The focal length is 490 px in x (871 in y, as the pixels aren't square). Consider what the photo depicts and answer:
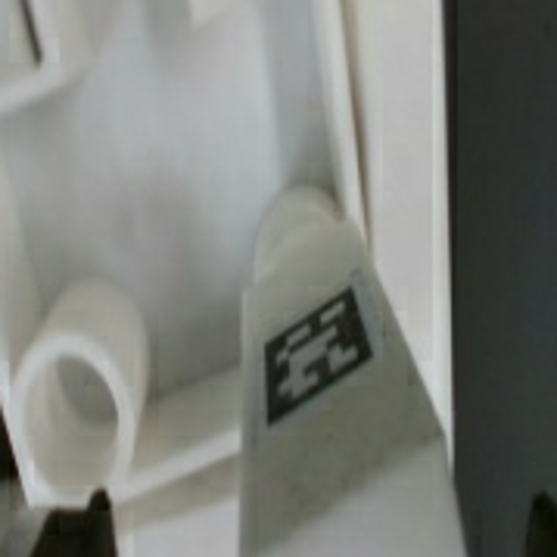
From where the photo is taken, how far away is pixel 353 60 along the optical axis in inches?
4.94

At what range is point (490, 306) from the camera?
17.1 cm

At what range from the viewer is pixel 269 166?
15.4cm

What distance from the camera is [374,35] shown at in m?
0.123

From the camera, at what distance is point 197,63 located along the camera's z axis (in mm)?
146

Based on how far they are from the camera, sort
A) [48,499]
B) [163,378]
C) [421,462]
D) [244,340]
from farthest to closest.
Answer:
[163,378] > [48,499] > [244,340] > [421,462]

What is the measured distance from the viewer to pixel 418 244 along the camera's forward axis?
13.5 cm

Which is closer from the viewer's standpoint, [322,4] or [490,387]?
[322,4]

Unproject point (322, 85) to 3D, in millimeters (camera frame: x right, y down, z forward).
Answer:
(13, -33, 150)

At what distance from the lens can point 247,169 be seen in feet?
0.504

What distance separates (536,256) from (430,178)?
62mm

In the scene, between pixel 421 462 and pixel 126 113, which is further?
pixel 126 113

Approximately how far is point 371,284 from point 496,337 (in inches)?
3.55

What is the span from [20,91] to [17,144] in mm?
30

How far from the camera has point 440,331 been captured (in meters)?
0.141

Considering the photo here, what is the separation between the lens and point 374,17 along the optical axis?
0.122 m

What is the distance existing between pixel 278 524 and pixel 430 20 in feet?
0.276

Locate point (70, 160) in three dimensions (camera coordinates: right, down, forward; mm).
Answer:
(-62, -20, 149)

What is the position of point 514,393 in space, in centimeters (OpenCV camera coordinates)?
(8.6, 2.4, 17.8)

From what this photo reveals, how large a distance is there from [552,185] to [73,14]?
0.496ft

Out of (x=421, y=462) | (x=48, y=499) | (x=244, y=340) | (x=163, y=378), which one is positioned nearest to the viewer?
(x=421, y=462)

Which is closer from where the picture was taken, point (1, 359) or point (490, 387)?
point (1, 359)

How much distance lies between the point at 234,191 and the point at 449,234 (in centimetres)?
7.2
